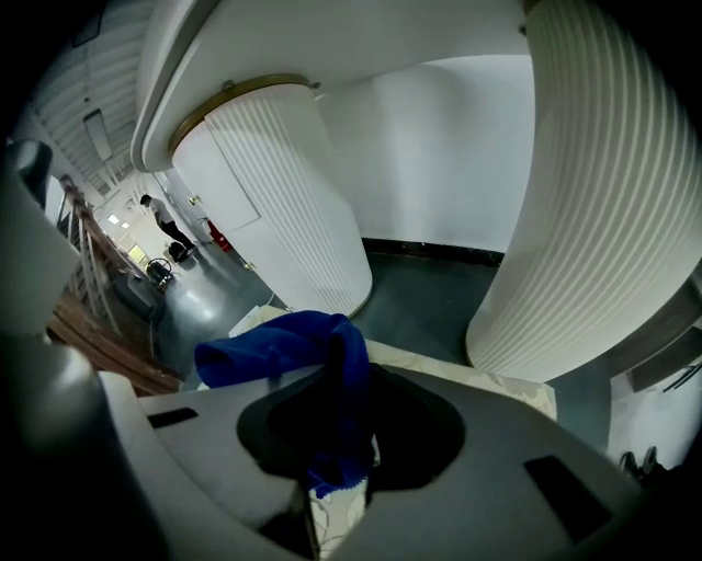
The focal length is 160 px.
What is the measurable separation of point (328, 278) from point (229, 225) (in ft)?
0.967

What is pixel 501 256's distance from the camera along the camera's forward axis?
21.31 inches

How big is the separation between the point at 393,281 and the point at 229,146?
2.284ft

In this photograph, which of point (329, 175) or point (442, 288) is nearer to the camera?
point (329, 175)

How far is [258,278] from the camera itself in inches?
41.78

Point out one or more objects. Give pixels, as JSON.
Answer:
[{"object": "deep-blue soft cloth", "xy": [274, 345]}]

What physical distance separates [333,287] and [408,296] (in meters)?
0.318

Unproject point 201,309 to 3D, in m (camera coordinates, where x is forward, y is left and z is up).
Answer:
(1.064, 1.247, -0.239)

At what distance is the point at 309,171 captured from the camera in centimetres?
30.5

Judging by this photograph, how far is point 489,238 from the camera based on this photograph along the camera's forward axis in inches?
20.54

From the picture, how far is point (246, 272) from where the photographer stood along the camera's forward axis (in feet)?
3.882

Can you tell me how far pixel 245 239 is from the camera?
1.142 feet

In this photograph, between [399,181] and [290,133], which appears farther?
[399,181]

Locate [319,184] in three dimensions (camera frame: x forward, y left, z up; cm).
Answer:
(33.8, 7.5, 21.7)

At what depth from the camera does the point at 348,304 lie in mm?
595

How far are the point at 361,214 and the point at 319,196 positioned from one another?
0.420m

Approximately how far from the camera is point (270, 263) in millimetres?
403

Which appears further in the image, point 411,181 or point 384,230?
point 384,230
